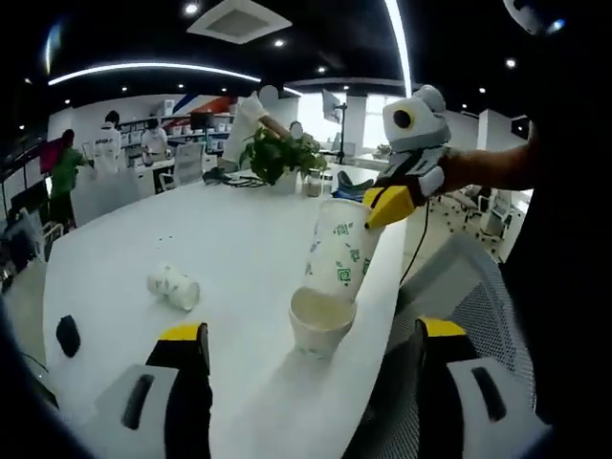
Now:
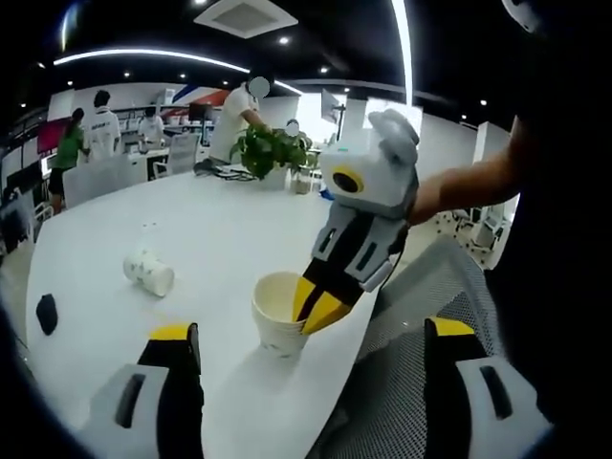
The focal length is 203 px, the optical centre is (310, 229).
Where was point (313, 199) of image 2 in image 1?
[325, 201]
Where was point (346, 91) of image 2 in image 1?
[345, 89]
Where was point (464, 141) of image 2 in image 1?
[466, 129]
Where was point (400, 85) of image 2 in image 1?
[398, 79]
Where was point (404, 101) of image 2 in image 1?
[403, 95]
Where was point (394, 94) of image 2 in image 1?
[393, 88]
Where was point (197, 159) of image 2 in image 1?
[204, 167]
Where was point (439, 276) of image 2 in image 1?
[456, 271]
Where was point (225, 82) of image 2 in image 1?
[223, 89]
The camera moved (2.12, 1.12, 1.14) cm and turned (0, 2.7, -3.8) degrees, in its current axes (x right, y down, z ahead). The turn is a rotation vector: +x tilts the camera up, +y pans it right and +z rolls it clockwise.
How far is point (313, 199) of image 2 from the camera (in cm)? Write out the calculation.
Same point in image 1: (325, 201)
Lens distortion: small
Corrected for the turn = (325, 201) rotated by (0, -2.7, 3.8) degrees = (317, 202)
Disparity in x = 317 - 313 = 4 px, too small to triangulate
Estimated depth ≈ 86.7 cm
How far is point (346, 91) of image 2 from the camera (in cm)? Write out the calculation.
Same point in image 1: (345, 89)
Lens distortion: too large to triangulate
Estimated depth ≈ 472.7 cm
